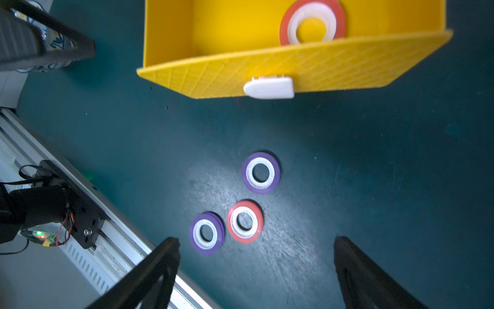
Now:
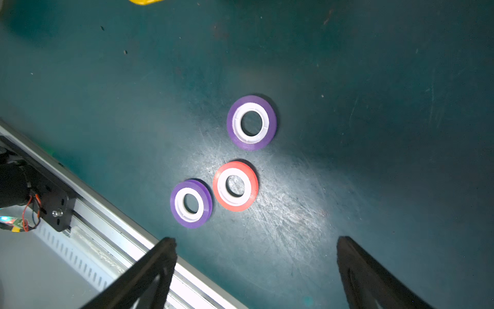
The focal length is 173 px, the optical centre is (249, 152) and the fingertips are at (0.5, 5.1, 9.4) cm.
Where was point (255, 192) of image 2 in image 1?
[260, 228]
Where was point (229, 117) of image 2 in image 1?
[244, 166]
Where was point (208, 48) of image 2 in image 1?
[231, 113]
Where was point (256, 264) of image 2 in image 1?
[258, 291]
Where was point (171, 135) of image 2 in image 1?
[195, 175]
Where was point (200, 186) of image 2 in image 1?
[215, 219]
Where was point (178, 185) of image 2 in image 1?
[197, 216]
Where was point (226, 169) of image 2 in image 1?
[238, 206]
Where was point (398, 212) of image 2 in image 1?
[373, 253]
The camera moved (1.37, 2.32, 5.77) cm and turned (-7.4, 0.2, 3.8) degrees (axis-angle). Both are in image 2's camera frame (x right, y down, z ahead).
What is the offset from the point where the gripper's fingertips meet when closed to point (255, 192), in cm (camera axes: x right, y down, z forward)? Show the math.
Match in image 1: (260, 228)
Lens distortion: small, but non-square pixels can throw off triangulation
Depth by eye ≈ 19.0 cm
Right of the camera ≈ 0.7 cm
Down from the camera ≈ 4.2 cm
Offset = (right, down, depth) − fingertips = (0.7, 4.2, 19.0) − (0.5, 5.1, 9.4) = (0.2, -0.9, 9.6) cm
If I closed now, would that point be between the fingertips? no
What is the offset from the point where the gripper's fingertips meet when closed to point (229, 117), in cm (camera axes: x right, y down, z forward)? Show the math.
Match in image 1: (244, 166)
Lens distortion: small, but non-square pixels can throw off triangulation
Depth by eye ≈ 19.0 cm
Right of the camera ≈ -2.2 cm
Down from the camera ≈ -3.5 cm
Offset = (right, down, depth) − fingertips = (-2.2, -3.5, 19.0) − (0.5, 5.1, 9.4) = (-2.7, -8.6, 9.6) cm
If I closed now, would that point be between the fingertips? no
